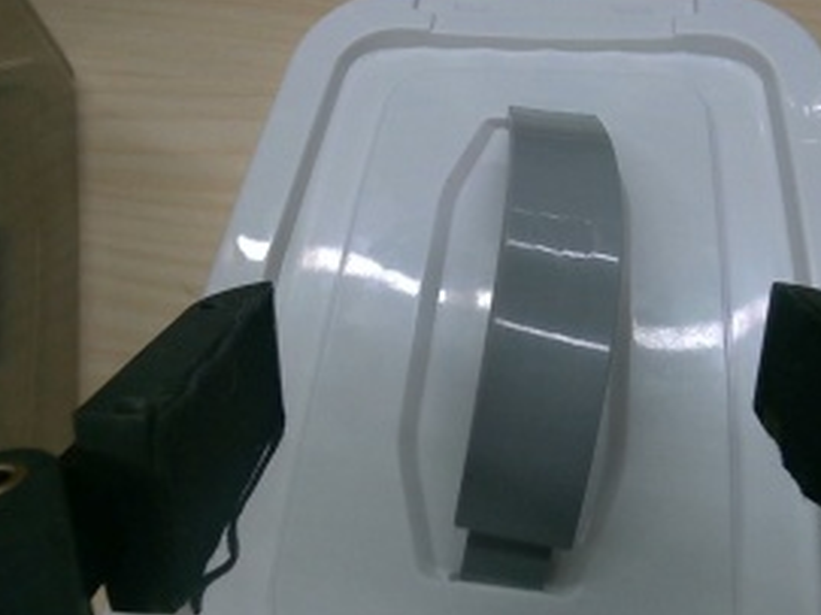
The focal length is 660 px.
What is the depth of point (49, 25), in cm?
25.4
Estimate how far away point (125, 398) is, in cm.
6.6
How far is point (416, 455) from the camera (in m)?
0.164
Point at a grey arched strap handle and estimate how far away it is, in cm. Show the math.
Position in the image: (555, 301)
Edges: (485, 342), (611, 359)
Apparent size = √((611 − 485)² + (359 − 342)²) = 127 px
True size ≈ 2.5 cm
Depth = focal length × true size / apparent size = 660 × 2.5 / 127 = 13.0 cm
